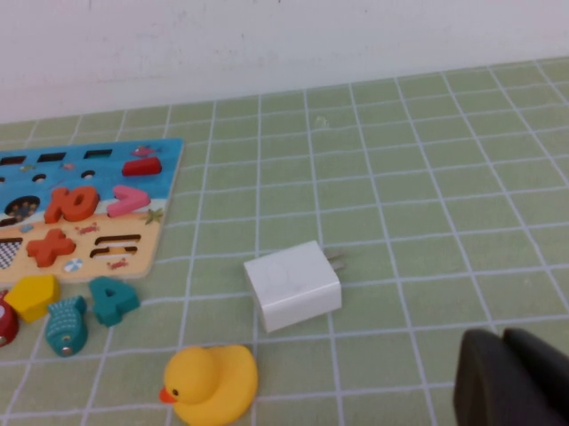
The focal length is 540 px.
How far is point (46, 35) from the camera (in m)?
0.50
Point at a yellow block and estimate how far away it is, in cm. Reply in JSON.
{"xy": [34, 292], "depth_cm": 35.2}
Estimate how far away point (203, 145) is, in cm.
48.4
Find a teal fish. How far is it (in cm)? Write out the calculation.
Position in the image: (66, 332)
Opposite edges: (65, 299), (67, 356)
Apparent span = sqrt((67 - 65)**2 + (356 - 299)**2) = 57 px
Actual span ~ 3.6 cm
Depth = focal length * actual span / apparent span = 540 * 3.6 / 57 = 34.1 cm
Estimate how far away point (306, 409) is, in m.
0.29
